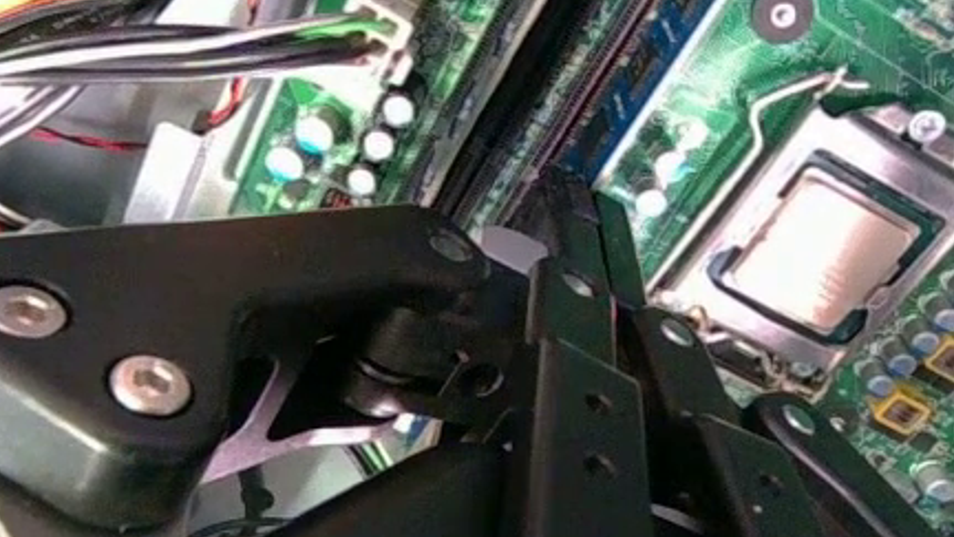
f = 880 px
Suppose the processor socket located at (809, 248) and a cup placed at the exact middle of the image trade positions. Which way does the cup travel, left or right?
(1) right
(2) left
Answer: (1) right
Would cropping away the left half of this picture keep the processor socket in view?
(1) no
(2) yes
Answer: (2) yes
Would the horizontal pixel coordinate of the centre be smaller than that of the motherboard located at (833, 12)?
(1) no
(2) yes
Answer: (2) yes
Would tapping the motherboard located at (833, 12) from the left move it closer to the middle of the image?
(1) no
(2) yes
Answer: (1) no
